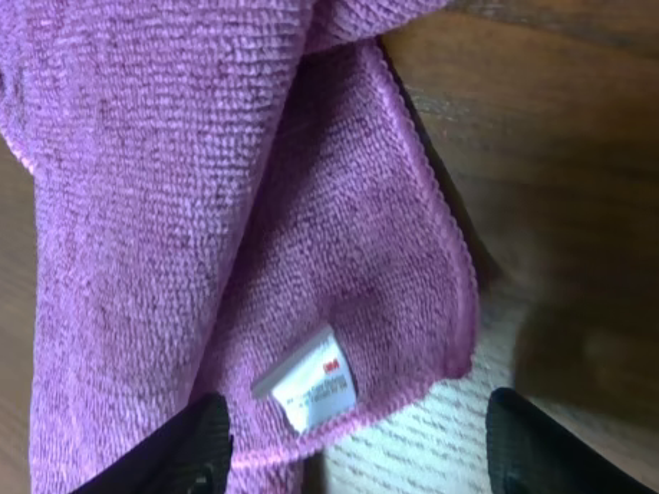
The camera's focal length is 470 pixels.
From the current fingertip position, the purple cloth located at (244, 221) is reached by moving 2.4 centimetres to the left, 3.5 centimetres up and 2.6 centimetres forward.
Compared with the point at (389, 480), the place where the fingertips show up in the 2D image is higher.
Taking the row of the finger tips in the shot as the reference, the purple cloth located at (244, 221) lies above it.
